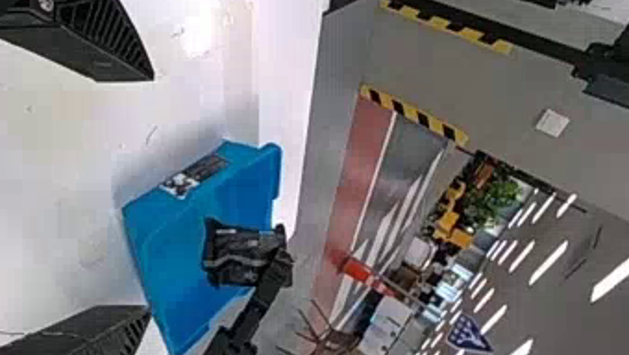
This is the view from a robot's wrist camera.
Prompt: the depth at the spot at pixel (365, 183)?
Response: It's roughly 424.2 cm from the lens.

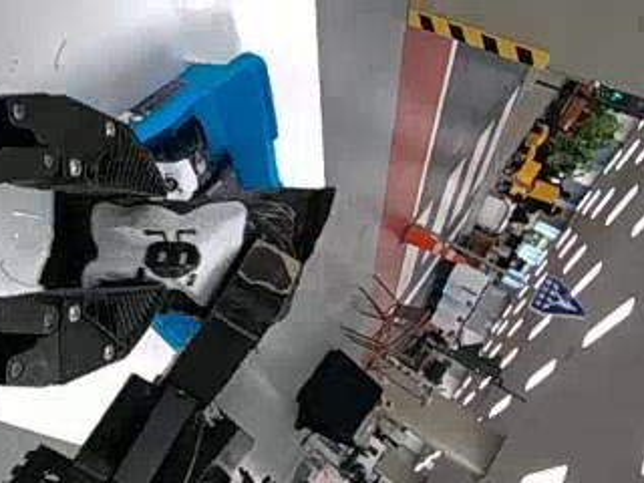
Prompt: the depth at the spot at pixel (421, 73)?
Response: It's roughly 323.1 cm from the lens.

